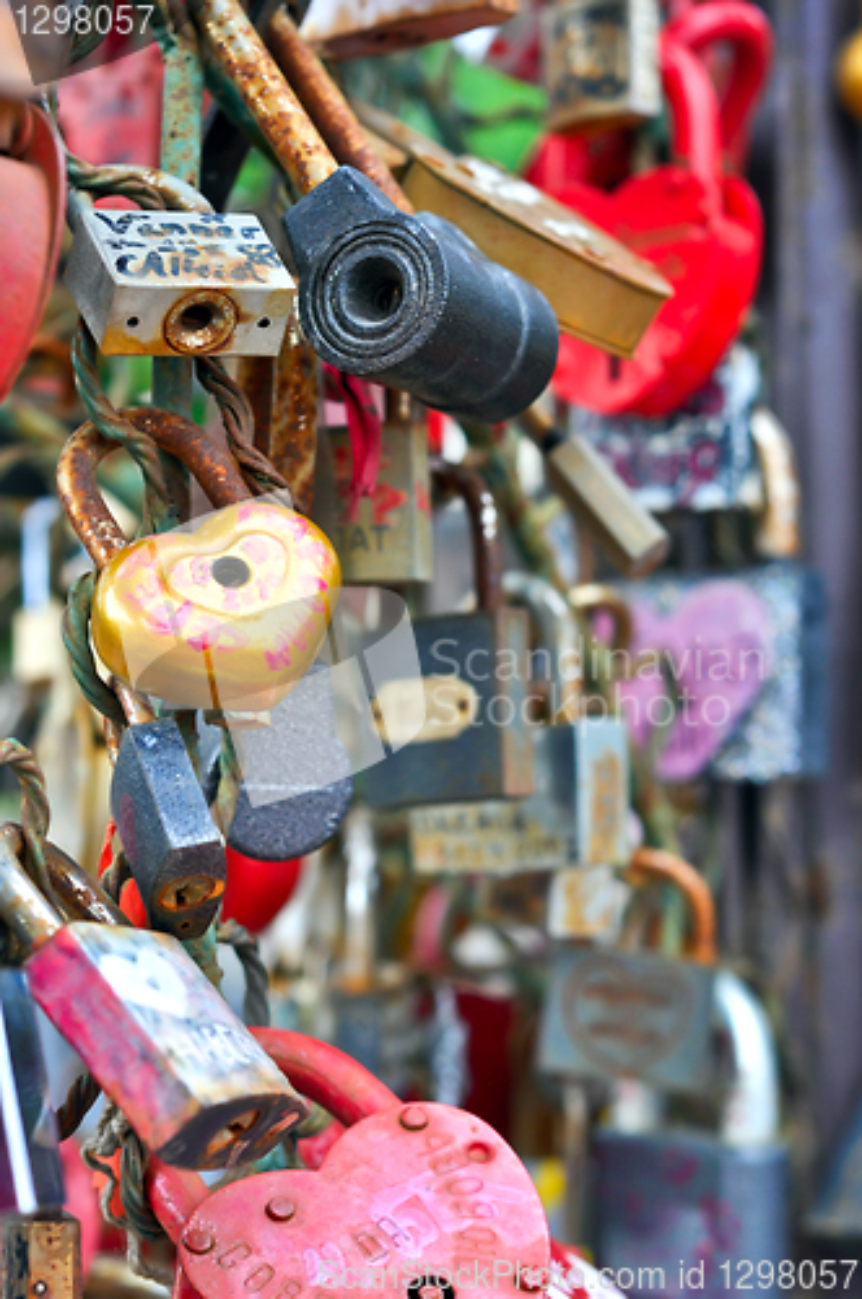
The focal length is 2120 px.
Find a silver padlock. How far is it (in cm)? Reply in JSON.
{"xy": [180, 284], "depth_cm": 37.1}
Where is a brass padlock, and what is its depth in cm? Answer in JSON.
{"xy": [533, 240], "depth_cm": 46.0}
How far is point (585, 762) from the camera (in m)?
0.633
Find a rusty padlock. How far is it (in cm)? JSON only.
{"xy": [201, 580], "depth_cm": 35.6}
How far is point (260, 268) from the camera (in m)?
0.377
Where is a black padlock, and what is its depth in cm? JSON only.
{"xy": [416, 302], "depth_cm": 37.4}
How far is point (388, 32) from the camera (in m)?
0.478
